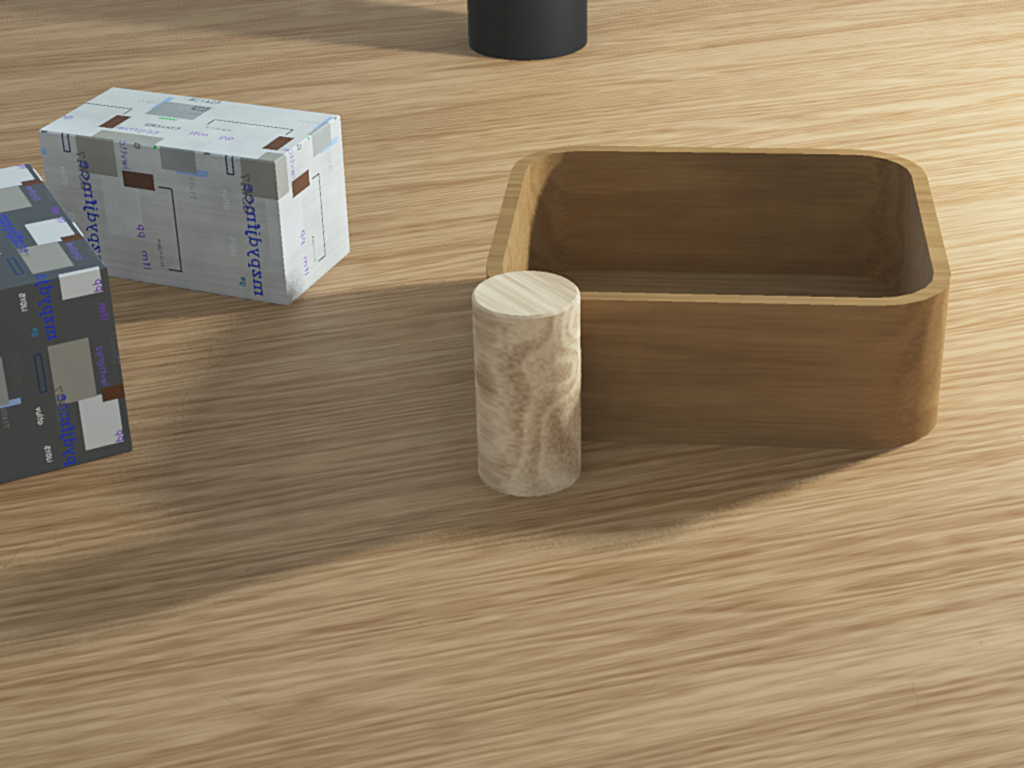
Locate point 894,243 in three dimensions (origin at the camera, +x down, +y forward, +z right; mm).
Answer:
(-64, 845, 173)

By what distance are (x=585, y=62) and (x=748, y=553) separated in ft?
1.801

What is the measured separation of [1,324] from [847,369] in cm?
32.1

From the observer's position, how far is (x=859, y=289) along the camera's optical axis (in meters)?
0.854

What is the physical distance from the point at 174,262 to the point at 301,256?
0.201 feet

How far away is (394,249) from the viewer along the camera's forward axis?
913 millimetres

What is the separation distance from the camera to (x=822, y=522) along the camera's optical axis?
68.8cm

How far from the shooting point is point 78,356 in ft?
2.356

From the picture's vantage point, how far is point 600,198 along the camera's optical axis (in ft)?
2.828

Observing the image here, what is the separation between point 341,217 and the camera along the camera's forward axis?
0.896 m

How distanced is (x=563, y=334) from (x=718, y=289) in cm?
19.4

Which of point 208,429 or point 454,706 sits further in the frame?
point 208,429

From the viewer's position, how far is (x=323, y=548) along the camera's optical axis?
2.235 ft

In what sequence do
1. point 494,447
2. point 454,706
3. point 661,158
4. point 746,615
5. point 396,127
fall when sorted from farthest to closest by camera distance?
point 396,127, point 661,158, point 494,447, point 746,615, point 454,706

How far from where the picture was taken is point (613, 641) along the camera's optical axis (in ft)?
2.057

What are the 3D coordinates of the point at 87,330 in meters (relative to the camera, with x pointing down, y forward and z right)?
(-0.020, 0.715, -0.162)

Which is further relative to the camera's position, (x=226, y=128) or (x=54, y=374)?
(x=226, y=128)
